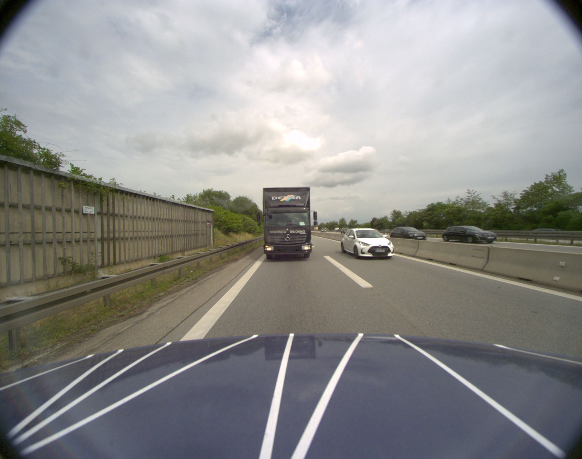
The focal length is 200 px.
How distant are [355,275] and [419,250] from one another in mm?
4968

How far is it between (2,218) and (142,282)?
2.73 m

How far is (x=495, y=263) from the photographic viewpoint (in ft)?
20.6

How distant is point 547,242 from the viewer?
54.5 ft

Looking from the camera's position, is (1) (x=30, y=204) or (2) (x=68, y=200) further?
(2) (x=68, y=200)

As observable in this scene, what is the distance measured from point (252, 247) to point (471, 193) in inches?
2643

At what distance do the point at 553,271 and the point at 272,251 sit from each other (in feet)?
28.1

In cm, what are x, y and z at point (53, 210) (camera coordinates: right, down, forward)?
(-565, -50, 484)

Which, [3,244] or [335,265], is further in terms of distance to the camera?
[335,265]

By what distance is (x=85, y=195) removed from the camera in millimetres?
5391

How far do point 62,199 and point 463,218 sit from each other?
74.1 m

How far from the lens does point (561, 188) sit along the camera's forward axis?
36.6m

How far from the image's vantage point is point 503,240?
1843 cm

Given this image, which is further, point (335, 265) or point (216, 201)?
point (216, 201)

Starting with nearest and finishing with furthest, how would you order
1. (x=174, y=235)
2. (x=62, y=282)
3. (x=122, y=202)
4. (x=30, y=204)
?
1. (x=30, y=204)
2. (x=62, y=282)
3. (x=122, y=202)
4. (x=174, y=235)

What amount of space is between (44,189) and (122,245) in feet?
8.22

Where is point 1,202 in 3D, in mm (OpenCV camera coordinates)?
(-5572, -568, 3923)

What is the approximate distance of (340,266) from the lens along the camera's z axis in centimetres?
862

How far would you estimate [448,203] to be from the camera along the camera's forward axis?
65410 millimetres

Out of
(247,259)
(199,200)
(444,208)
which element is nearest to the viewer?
(247,259)

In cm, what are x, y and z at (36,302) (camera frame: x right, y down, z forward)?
(-542, 151, 434)

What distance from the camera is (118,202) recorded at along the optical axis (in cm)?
666

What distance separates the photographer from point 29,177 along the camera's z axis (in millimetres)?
4406
